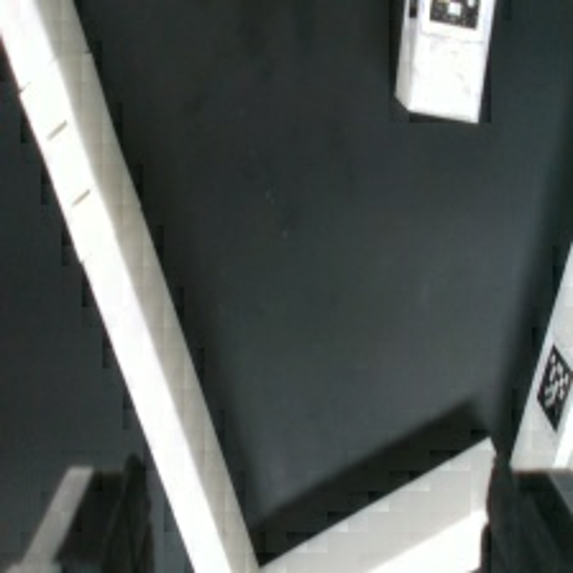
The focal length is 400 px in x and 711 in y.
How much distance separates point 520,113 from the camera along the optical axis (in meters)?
0.20

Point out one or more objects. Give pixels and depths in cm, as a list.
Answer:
- leg (443, 52): 17.1 cm
- long white bar (116, 282): 20.2 cm

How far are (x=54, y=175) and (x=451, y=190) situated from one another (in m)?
0.20

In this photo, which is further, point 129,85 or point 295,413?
point 295,413

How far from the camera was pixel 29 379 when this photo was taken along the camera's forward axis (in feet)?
0.83

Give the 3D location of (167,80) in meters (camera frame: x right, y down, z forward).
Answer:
(-0.063, -0.058, 0.209)

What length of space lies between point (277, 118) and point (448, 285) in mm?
106

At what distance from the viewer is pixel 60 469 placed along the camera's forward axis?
10.36 inches

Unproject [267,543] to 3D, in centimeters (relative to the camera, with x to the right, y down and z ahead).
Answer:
(-1.5, 9.6, 26.3)

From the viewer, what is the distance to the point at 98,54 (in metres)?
0.21

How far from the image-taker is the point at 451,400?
23.4 centimetres

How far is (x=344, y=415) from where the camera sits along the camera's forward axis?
9.46 inches

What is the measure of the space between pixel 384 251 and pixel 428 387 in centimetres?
5.3

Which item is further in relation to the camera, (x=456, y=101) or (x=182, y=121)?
(x=182, y=121)

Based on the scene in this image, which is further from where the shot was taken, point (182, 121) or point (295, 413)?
point (295, 413)

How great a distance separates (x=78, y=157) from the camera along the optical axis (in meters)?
0.19

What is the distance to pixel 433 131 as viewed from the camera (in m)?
0.20

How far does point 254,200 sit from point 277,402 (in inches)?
2.78
